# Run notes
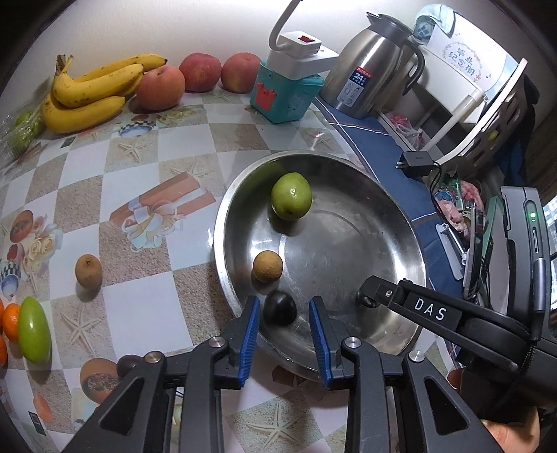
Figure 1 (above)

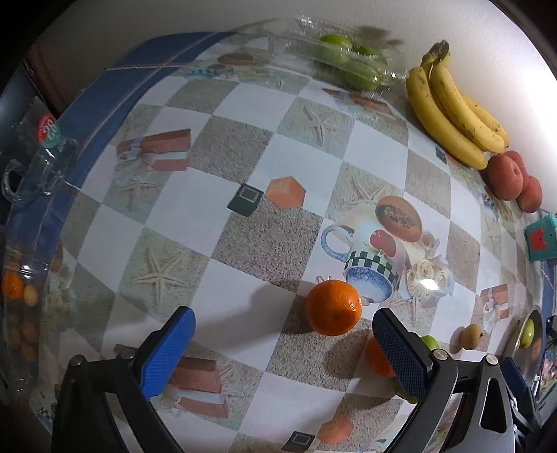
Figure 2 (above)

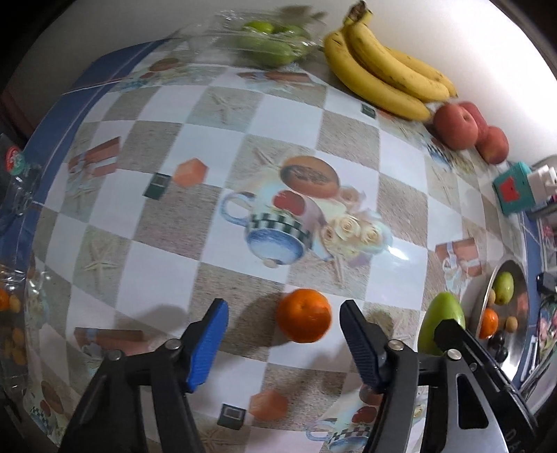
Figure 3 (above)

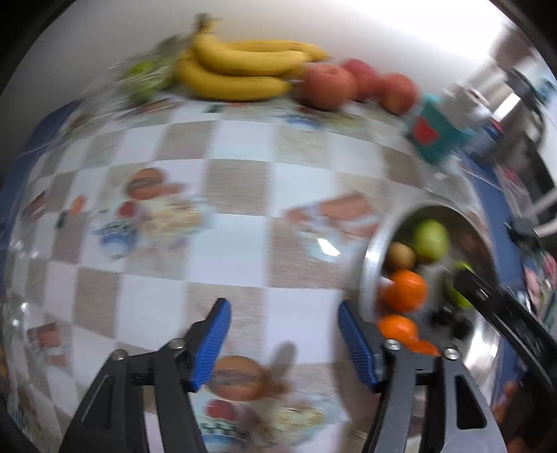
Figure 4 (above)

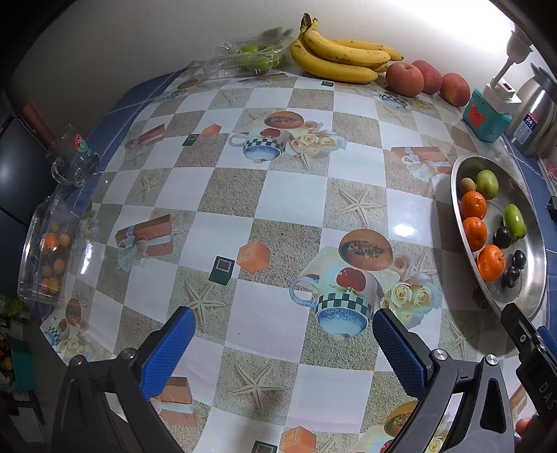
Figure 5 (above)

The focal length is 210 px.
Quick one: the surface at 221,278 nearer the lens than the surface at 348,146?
Yes
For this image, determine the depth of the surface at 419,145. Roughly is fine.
It's 22 cm away.
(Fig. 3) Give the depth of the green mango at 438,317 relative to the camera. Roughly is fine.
Its depth is about 11 cm.
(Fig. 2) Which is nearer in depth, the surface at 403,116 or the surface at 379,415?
It looks like the surface at 379,415 is nearer.
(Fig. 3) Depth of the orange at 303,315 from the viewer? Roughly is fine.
12 cm from the camera.
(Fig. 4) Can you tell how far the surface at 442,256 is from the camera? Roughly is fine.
That's 17 cm.
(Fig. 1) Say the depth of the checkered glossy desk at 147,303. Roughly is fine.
Close to 14 cm.
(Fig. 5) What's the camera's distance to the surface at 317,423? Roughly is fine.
14 cm, roughly.
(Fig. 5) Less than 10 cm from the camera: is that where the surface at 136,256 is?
No
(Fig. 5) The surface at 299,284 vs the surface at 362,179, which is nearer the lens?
Looks like the surface at 299,284.
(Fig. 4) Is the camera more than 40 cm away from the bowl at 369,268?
No
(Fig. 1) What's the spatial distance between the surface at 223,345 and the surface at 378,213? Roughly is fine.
They're about 24 cm apart.
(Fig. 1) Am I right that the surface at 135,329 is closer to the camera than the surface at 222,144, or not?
Yes
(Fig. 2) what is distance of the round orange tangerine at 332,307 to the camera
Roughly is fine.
I'd estimate 12 cm.
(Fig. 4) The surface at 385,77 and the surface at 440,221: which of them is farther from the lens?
The surface at 385,77 is deeper.
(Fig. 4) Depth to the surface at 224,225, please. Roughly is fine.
It's about 18 cm away.
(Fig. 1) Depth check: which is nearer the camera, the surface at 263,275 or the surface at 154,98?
The surface at 263,275 is nearer the lens.
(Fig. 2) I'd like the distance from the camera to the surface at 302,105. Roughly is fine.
Roughly 19 cm.
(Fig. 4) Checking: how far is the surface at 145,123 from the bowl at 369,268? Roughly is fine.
Around 30 cm, point to point.
